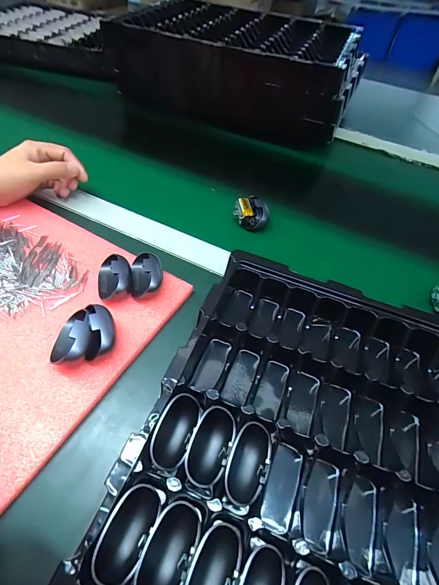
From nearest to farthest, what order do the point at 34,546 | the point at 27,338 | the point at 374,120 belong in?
the point at 34,546 < the point at 27,338 < the point at 374,120

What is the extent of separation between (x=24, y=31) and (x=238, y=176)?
63.8 centimetres

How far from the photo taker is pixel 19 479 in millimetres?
250

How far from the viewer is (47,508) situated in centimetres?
24.3

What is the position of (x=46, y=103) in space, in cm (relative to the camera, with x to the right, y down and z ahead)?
(-42.3, -46.1, 78.6)

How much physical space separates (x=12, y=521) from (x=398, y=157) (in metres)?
0.756

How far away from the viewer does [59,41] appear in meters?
0.774

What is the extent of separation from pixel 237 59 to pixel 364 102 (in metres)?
0.347

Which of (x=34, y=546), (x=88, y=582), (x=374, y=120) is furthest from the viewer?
(x=374, y=120)

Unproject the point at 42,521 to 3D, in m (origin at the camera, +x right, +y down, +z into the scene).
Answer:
(-0.130, 0.169, 0.237)

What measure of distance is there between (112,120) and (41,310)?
0.588 m

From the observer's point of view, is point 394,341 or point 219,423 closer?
point 219,423

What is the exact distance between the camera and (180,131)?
0.704 m

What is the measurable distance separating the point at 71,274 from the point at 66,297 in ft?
0.118

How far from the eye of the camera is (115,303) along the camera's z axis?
0.343m

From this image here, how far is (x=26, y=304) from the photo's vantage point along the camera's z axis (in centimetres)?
34.5

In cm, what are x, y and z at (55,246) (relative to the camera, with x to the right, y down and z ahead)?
(-20.3, -5.6, 39.8)

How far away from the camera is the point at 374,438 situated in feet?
1.075

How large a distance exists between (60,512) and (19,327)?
0.177m

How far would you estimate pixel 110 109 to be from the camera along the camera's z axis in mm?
732

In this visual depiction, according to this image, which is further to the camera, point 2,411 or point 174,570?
point 2,411

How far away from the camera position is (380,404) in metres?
0.306

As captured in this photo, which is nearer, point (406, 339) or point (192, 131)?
point (406, 339)
